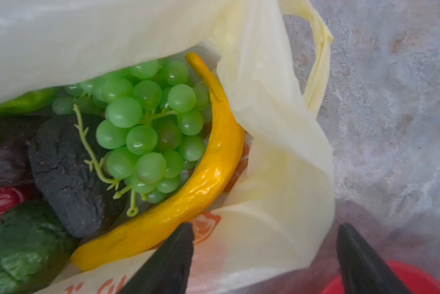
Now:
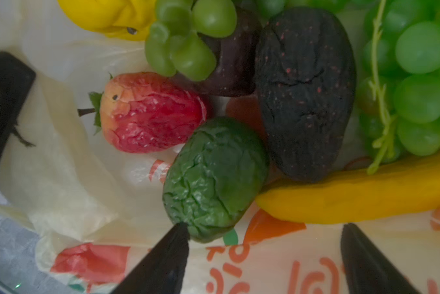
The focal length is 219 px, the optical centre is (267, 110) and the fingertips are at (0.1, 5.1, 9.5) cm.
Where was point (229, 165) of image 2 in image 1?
[13, 240]
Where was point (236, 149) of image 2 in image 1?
[23, 225]
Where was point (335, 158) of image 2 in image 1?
[101, 212]
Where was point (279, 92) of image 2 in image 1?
[42, 178]
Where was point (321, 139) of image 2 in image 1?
[81, 203]
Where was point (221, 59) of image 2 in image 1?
out of view
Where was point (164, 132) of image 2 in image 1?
out of view
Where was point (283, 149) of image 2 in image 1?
[59, 217]
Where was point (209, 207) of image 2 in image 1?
out of view
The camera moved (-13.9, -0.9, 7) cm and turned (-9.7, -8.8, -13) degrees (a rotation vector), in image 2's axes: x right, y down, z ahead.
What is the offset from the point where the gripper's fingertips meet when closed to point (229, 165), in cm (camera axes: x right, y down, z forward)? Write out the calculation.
In image 1: (13, 240)
Lens distortion: small
Without the rotation = (13, 240) rotated by (9.7, 8.8, 13) degrees = (77, 136)
Disparity in x = 77 − 229 = -152 px
Pixels from centre = 77 − 267 = -190 px
Depth = (focal length × move right − pixels from centre × move ahead) ÷ disparity = (219 × (-13.9) − (-190) × 7) ÷ (-152) = (-3044.1 − (-1330)) ÷ (-152) = -1714.1 ÷ (-152) = 11.3 cm
Right of the camera ≈ -2.0 cm
Down from the camera ≈ 2.6 cm
Offset = (right, down, depth) − fingertips = (-2.0, 2.6, 11.3) − (0.1, 5.1, 9.5) = (-2.1, -2.5, 1.8) cm
Is that point where the fingertips would close? no
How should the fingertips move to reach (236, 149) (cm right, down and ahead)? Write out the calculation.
In image 1: (23, 225)
Lens distortion: small
Without the rotation = (23, 225) rotated by (9.7, 8.8, 13) degrees = (85, 127)
Disparity in x = 85 − 236 = -151 px
Pixels from centre = 85 − 267 = -182 px
Depth = (focal length × move right − pixels from centre × move ahead) ÷ disparity = (219 × (-13.9) − (-182) × 7) ÷ (-151) = (-3044.1 − (-1274)) ÷ (-151) = -1770.1 ÷ (-151) = 11.7 cm
Right of the camera ≈ -1.7 cm
Down from the camera ≈ 1.9 cm
Offset = (right, down, depth) − fingertips = (-1.7, 1.9, 11.7) − (0.1, 5.1, 9.5) = (-1.8, -3.2, 2.2) cm
Is that point where the fingertips would close? no
